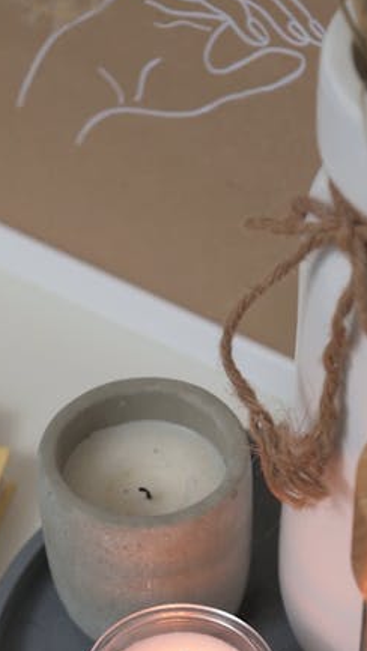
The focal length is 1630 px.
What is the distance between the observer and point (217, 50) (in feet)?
2.68

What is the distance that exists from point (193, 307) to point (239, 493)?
25 centimetres

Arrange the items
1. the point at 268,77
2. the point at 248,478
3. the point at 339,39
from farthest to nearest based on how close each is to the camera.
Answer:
the point at 268,77, the point at 248,478, the point at 339,39

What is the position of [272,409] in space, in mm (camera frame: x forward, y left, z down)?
(868, -48, 45)

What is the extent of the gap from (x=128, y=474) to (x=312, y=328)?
0.14m

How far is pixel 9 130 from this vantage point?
911 mm

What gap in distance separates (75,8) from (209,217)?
0.13m

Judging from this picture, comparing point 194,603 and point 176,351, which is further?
point 176,351

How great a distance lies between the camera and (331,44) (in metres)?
0.56

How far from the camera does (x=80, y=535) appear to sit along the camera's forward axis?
652 mm

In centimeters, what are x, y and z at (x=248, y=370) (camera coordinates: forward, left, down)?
(88, -4, 2)

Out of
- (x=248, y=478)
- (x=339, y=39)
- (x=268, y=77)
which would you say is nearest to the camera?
(x=339, y=39)

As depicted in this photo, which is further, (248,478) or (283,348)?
(283,348)

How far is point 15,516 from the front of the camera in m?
0.80

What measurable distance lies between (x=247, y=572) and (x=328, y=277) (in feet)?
0.58

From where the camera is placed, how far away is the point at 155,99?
85 centimetres

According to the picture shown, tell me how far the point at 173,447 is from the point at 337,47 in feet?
0.73

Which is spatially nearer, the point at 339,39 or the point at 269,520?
the point at 339,39

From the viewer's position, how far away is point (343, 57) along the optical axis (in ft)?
1.80

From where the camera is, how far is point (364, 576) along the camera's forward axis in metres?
0.51

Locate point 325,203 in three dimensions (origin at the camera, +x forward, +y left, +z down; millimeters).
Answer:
(576, -50, -43)

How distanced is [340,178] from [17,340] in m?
0.39

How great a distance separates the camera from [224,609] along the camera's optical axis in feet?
2.31
